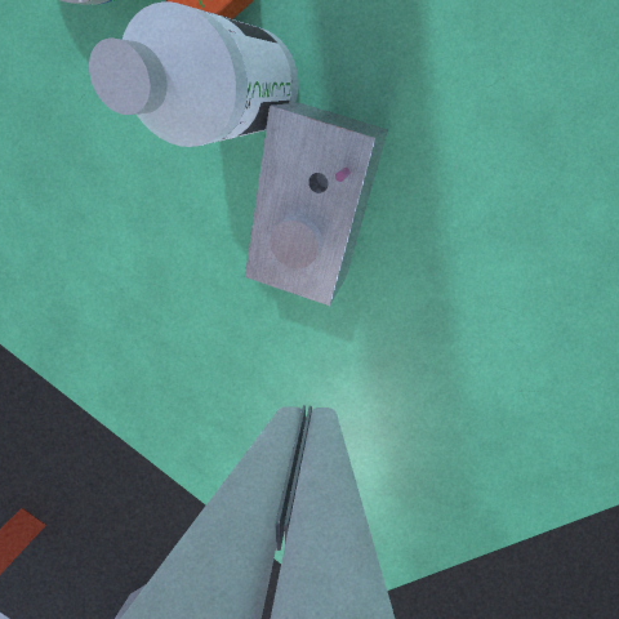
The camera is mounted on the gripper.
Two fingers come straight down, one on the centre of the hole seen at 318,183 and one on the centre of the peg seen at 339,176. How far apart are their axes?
roughly 2 cm

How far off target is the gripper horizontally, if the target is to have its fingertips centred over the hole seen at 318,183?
roughly 6 cm

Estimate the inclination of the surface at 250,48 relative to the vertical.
roughly 0 deg

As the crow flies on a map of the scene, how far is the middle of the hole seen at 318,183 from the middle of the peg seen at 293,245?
roughly 4 cm

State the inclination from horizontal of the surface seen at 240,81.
roughly 88 deg

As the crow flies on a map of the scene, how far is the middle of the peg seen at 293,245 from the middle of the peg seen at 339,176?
roughly 6 cm

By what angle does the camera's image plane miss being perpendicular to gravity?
roughly 33 deg

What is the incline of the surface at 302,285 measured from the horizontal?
roughly 0 deg

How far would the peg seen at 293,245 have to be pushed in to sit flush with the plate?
roughly 1 cm

